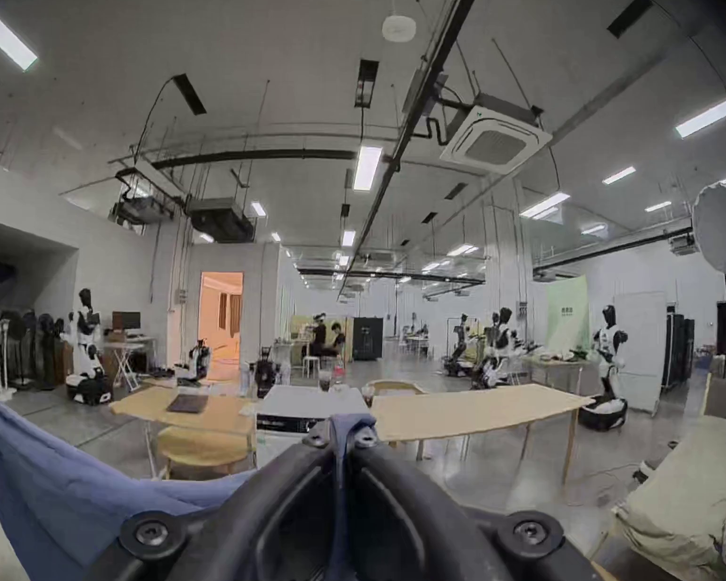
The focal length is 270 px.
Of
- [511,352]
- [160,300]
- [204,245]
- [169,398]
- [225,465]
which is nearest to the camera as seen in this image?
[225,465]

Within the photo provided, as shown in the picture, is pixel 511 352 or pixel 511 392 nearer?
pixel 511 392

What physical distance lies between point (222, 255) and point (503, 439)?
6.615 m

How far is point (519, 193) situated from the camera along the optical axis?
6.210 metres

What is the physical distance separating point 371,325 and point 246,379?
501.4cm

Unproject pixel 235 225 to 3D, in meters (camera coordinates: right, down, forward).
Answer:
(-2.649, -1.406, 5.133)

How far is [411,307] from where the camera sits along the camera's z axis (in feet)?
25.533

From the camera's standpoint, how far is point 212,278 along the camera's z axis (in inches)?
236.99

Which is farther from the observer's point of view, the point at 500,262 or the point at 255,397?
the point at 500,262

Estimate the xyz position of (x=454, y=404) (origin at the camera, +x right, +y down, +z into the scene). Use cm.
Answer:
(66.7, 79.6, 172.9)

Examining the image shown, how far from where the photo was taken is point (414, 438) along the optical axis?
119.6 centimetres

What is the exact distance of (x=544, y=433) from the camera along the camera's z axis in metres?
2.484

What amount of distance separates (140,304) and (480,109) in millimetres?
6902

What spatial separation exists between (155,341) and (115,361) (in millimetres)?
1661

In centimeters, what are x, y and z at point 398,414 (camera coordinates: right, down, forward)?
(23.2, 77.2, 155.9)

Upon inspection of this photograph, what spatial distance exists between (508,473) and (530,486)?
0.937ft

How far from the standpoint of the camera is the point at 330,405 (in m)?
1.357

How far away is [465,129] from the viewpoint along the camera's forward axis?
2.401 metres

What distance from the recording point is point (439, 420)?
56.68 inches

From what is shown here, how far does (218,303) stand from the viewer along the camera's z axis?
5.963 m

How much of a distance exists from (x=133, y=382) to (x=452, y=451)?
5116mm

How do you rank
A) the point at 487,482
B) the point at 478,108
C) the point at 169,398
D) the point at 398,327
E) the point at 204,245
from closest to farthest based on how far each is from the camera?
the point at 169,398 → the point at 487,482 → the point at 478,108 → the point at 204,245 → the point at 398,327

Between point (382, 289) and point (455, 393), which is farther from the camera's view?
point (382, 289)
